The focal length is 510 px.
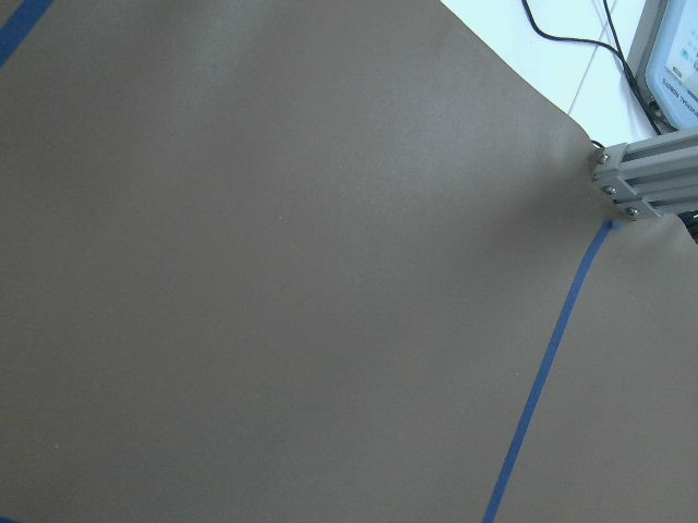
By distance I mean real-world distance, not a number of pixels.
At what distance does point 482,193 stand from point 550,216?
0.222 feet

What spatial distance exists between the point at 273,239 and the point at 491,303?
0.169m

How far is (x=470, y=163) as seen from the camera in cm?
36.6

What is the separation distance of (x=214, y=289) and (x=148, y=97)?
11.1 centimetres

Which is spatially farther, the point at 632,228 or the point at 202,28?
the point at 632,228

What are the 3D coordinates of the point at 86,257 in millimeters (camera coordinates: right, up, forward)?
(-135, 3, 260)

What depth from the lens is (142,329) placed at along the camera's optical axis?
270 mm

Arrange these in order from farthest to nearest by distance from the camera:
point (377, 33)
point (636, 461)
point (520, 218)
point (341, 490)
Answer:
point (636, 461) → point (520, 218) → point (377, 33) → point (341, 490)

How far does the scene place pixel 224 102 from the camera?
292mm

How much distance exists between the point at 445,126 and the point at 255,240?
160 mm

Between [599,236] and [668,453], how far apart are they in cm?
20.8

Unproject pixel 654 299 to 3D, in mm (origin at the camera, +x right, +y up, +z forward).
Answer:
(270, -31, 446)

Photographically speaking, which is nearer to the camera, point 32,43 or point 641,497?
point 32,43

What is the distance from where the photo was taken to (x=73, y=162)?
0.849 ft

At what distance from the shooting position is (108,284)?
0.866 feet

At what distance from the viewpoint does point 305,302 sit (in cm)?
31.0

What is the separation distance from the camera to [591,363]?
0.411 metres

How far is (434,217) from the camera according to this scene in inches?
13.83

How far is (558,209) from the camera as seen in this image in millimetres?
400

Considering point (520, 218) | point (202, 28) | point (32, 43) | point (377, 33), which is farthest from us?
point (520, 218)

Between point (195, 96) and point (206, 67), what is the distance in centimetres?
1.9

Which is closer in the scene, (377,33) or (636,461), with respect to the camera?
(377,33)

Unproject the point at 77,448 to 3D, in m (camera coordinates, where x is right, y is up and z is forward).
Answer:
(-0.137, -0.094, 0.256)
